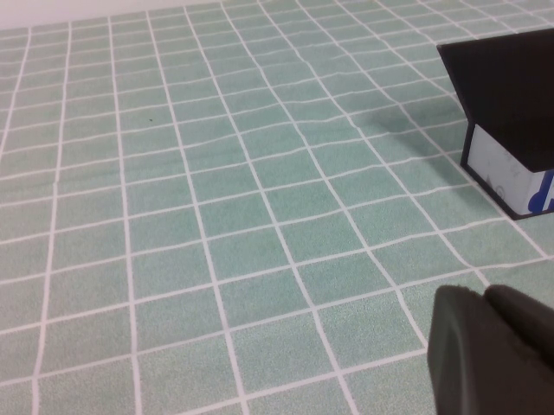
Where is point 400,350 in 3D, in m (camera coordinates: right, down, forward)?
(0.065, 0.070, 0.269)

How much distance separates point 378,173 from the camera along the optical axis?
0.39 meters

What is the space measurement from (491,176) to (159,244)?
22.7 cm

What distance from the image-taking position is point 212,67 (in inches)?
22.21

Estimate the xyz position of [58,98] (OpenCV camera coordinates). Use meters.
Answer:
(-0.215, -0.117, 0.526)

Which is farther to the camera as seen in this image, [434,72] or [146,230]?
[434,72]

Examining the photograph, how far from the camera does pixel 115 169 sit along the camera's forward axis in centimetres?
41.9

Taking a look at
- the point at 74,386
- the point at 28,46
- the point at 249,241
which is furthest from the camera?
the point at 28,46

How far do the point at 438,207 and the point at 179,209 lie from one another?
180 millimetres

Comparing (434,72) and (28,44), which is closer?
(434,72)

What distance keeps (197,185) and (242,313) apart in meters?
0.13

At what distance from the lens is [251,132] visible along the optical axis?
450 mm

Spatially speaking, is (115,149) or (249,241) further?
(115,149)

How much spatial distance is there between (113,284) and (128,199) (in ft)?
0.28

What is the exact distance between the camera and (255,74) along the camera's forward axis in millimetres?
543

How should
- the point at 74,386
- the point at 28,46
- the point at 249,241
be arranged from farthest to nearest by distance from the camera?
1. the point at 28,46
2. the point at 249,241
3. the point at 74,386

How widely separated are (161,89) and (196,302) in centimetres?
29.5

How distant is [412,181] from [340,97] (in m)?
0.15

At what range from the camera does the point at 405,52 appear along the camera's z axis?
1.845 feet

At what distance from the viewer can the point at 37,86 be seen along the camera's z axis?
1.812 feet

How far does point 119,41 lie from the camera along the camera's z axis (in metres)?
0.64

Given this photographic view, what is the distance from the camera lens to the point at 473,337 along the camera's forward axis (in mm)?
86

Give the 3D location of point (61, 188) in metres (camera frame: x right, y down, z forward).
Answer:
(-0.163, -0.020, 0.403)
